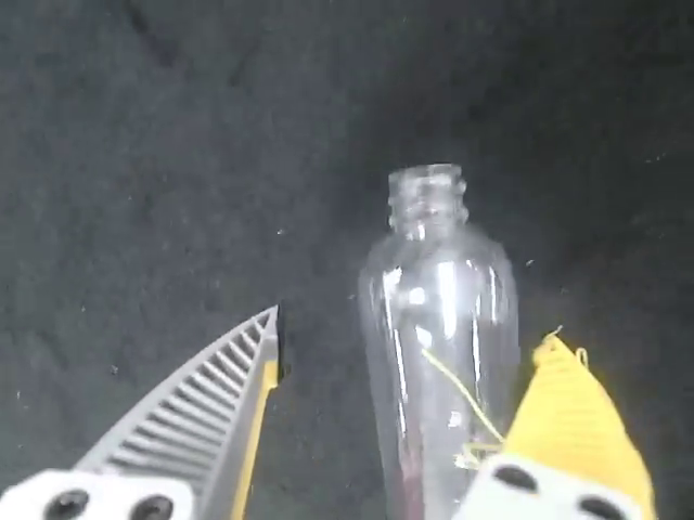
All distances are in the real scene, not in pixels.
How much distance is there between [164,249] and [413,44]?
103 mm

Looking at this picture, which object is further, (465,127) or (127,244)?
(127,244)

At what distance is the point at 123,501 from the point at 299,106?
0.11m

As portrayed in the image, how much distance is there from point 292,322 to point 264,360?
0.05 meters

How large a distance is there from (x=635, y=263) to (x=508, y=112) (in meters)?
0.06

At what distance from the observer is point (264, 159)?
0.500 feet

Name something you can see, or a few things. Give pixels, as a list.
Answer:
- bottle (438, 315)

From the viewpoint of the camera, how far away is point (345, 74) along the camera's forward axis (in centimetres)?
14.1

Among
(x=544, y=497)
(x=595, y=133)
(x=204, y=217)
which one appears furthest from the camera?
(x=204, y=217)

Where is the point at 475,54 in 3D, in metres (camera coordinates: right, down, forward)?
(0.038, -0.054, 0.134)

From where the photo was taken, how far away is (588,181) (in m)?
0.14

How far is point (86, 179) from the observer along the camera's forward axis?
16.5 cm

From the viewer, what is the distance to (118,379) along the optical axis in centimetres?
18.8

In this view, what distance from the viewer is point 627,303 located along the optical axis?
0.15 meters

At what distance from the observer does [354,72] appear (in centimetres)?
14.0

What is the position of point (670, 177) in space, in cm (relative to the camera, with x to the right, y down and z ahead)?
(9.2, -2.1, 13.4)

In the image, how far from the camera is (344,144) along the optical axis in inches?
5.78
